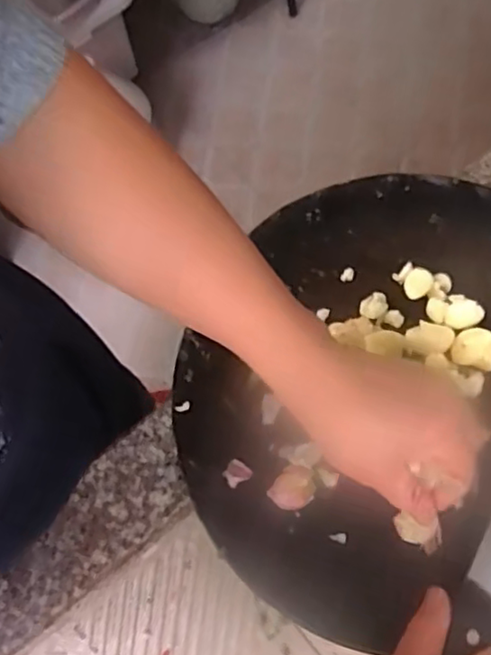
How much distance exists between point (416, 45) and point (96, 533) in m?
1.29

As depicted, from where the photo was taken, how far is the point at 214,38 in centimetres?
143.0

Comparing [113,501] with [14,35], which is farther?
[113,501]

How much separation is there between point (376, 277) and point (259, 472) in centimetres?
15.8

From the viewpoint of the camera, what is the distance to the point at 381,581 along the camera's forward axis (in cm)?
37.9

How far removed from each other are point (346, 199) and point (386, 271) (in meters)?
0.07

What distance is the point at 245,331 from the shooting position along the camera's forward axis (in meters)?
0.33

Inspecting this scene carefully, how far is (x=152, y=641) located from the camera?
45.2 centimetres

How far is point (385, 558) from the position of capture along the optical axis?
38.2cm

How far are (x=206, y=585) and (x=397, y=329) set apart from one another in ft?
0.75

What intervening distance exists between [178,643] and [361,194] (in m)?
0.35

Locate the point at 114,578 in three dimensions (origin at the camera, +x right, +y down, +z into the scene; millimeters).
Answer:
(-84, 172, 450)

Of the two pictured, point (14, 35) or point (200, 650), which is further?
point (200, 650)

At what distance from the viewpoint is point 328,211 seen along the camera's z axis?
0.47 metres

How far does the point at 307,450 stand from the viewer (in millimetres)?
403

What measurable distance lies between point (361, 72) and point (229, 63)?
29.5 cm

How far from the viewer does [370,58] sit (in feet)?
4.58

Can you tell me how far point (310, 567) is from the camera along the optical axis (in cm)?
38.9

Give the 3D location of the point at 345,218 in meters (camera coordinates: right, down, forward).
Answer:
(0.078, -0.081, 0.465)

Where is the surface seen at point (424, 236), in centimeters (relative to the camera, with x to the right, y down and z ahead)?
(13.4, -6.6, 45.0)
